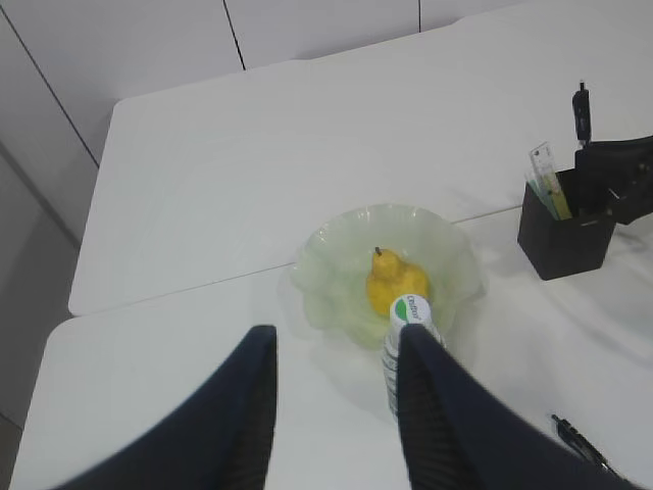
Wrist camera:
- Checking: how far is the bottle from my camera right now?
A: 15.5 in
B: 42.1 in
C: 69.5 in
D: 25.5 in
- A
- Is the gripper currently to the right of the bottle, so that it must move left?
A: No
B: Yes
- A
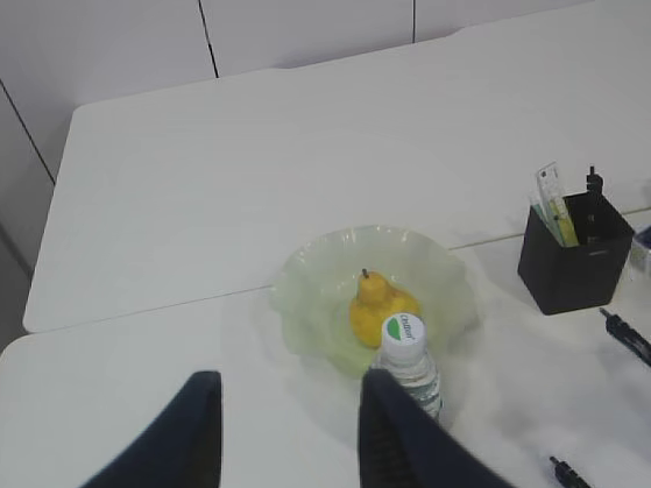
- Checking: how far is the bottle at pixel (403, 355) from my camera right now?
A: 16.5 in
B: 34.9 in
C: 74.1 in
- A
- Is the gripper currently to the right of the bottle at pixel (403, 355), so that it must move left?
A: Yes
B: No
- B
